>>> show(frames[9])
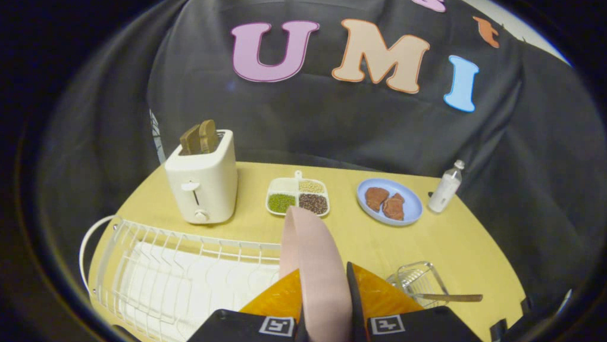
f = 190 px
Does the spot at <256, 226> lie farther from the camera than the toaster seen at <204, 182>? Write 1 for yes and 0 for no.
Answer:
1
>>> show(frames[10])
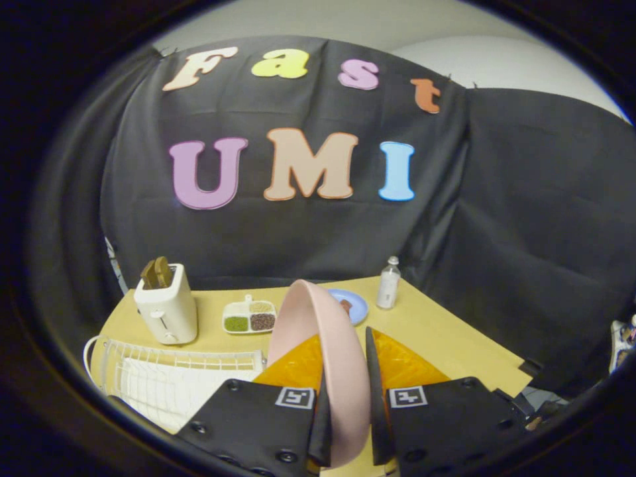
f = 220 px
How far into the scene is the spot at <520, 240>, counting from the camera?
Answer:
The spot at <520, 240> has a depth from the camera of 64.7 cm.
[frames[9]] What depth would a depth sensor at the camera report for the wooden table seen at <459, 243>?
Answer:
The distance from the camera to the wooden table seen at <459, 243> is 37.5 cm.
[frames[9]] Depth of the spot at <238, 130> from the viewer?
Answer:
The camera is separated from the spot at <238, 130> by 79.8 cm.
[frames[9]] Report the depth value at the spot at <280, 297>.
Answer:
The scene depth at the spot at <280, 297> is 8.2 cm.
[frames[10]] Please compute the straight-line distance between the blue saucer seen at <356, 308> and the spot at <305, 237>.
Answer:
From the blue saucer seen at <356, 308> to the spot at <305, 237> it is 42.1 cm.
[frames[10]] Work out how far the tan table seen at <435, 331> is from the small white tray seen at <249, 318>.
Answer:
From the tan table seen at <435, 331> to the small white tray seen at <249, 318> it is 55.6 cm.
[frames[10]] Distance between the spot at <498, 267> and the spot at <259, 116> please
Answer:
Straight-line distance, the spot at <498, 267> to the spot at <259, 116>: 129.8 cm.
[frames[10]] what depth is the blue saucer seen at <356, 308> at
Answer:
The scene depth at the blue saucer seen at <356, 308> is 65.8 cm.
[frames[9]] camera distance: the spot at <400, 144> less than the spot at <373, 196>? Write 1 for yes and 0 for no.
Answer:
0
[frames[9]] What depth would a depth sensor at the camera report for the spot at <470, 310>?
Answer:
The spot at <470, 310> is at a depth of 17.5 cm.
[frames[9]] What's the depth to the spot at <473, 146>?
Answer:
The photo places the spot at <473, 146> at a depth of 70.6 cm.
